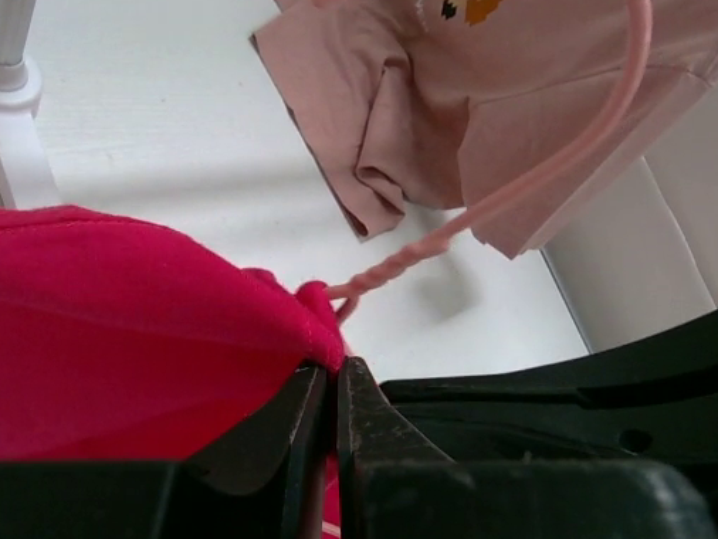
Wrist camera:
> How much more distant from the viewpoint is the spot at column 382, row 95 than the spot at column 65, row 101?
0.19 metres
> How much more distant from the viewpoint is the spot at column 270, row 117 than the spot at column 78, row 343?
0.38 metres
> How much more distant from the viewpoint is the spot at column 189, row 433 than the spot at column 378, row 396?
0.05 metres
> Give me the range from the camera to the spot at column 92, row 264.
0.15 metres
